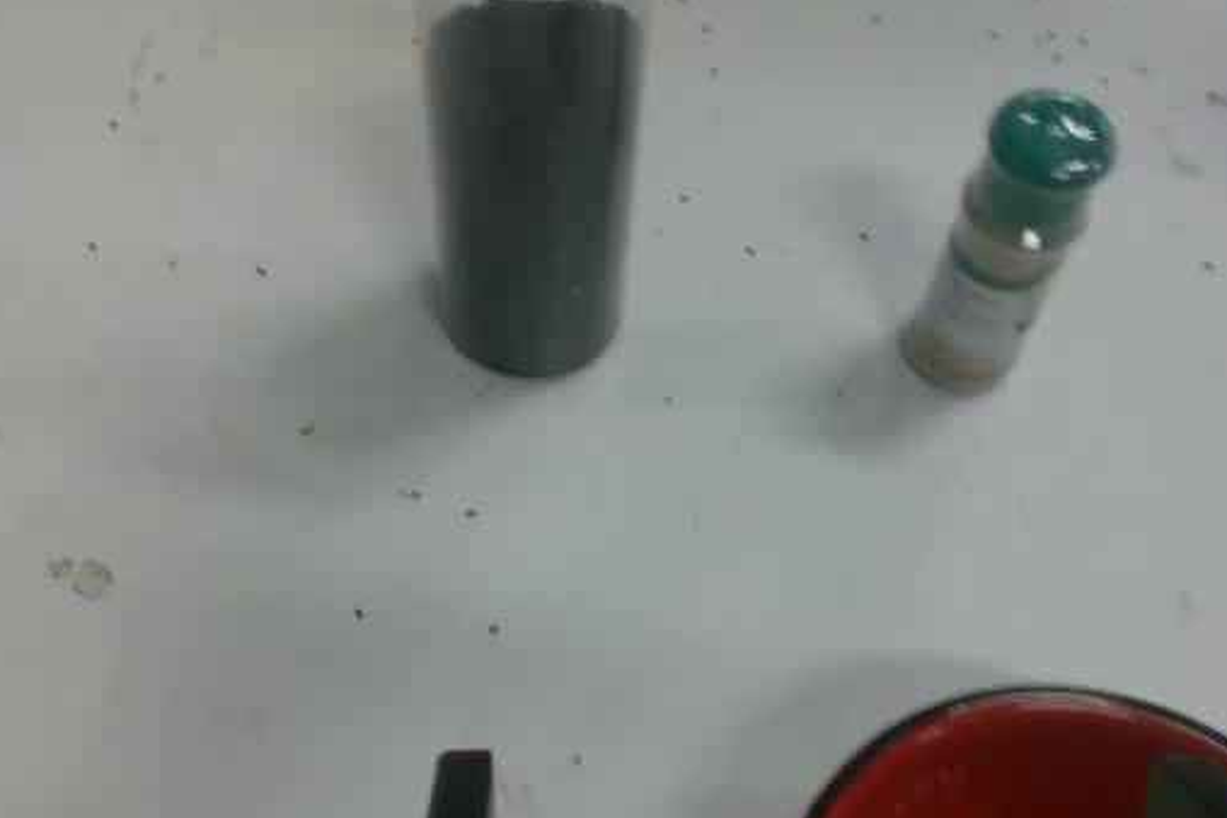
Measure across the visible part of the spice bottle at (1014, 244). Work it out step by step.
Physical size ≈ 3.4 cm
Opposite edges: (959, 220), (1061, 265)
Size in the image = √((1061 - 959)² + (265 - 220)²) = 111 px
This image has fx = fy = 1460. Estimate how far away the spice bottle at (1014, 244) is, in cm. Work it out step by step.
Distance = focal length × physical size / size in the image = 1460 × 3.4 / 111 = 44.7 cm
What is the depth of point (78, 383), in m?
0.495
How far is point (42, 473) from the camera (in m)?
0.478
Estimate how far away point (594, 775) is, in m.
0.433
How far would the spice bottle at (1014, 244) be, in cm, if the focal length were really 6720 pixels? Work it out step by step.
Distance = focal length × physical size / size in the image = 6720 × 3.4 / 111 = 205.8 cm
